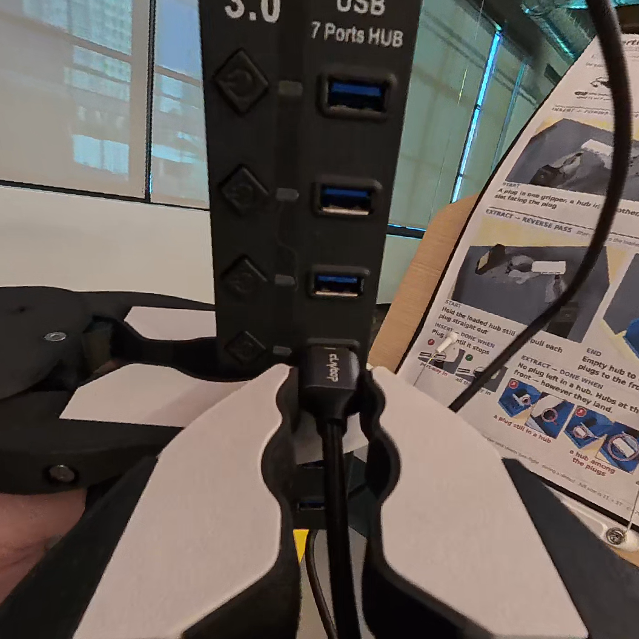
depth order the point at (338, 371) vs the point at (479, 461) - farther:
the point at (338, 371)
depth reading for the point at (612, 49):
12.2cm
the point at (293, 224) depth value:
13.2cm
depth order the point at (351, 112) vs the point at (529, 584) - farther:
the point at (351, 112)
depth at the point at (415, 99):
474.3cm
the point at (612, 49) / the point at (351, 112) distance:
6.2cm
